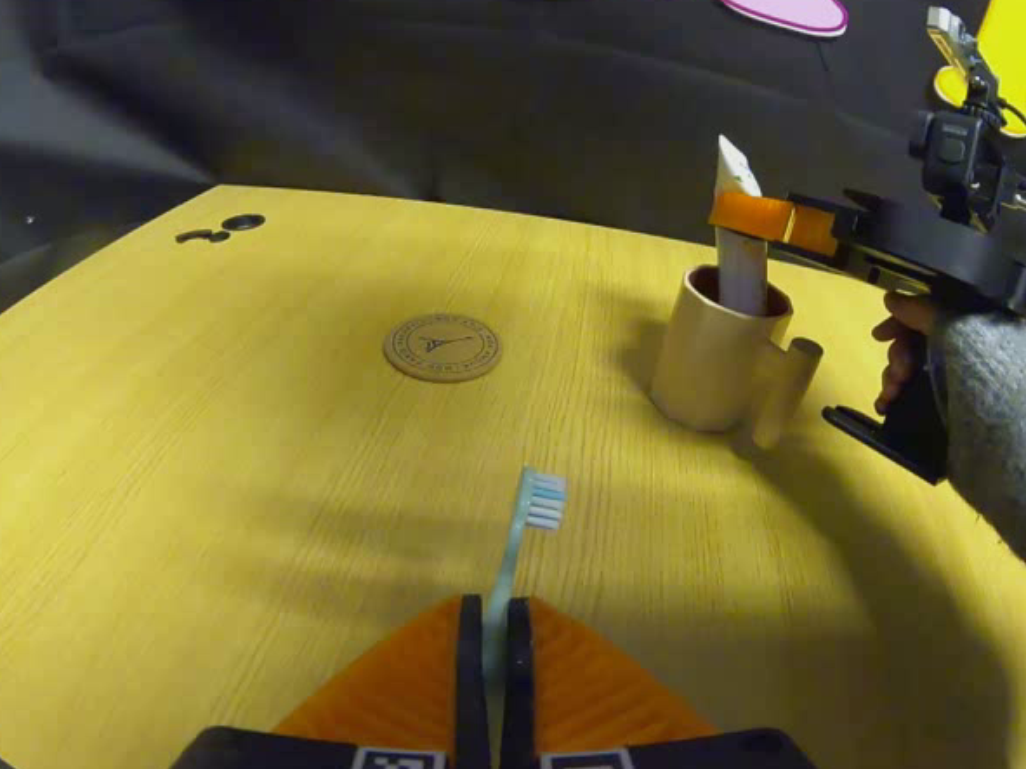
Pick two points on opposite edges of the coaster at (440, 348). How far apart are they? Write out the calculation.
Actual size ≈ 9.4 cm
Opposite edges: (382, 348), (500, 348)
Apparent size = 500 - 382 = 118 px
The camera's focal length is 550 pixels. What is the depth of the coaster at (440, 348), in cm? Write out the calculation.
Depth = focal length * actual size / apparent size = 550 * 9.4 / 118 = 43.8 cm
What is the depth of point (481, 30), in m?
0.491
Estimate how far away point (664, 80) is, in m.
0.508
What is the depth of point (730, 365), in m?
0.348
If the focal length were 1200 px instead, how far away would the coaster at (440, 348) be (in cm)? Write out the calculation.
Depth = focal length * actual size / apparent size = 1200 * 9.4 / 118 = 95.6 cm
